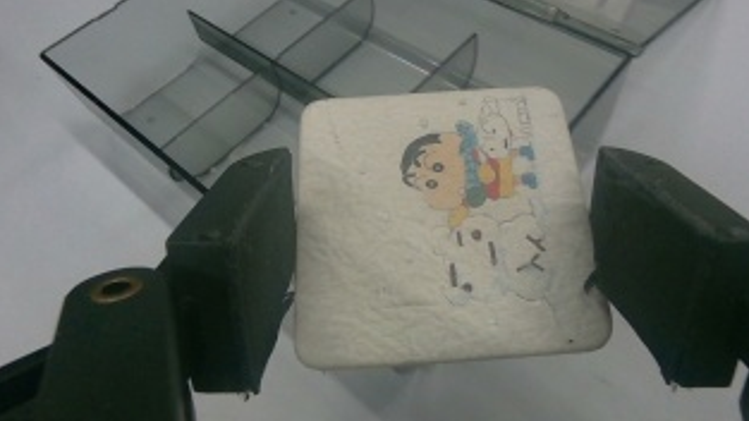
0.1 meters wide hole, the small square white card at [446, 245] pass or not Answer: Yes.
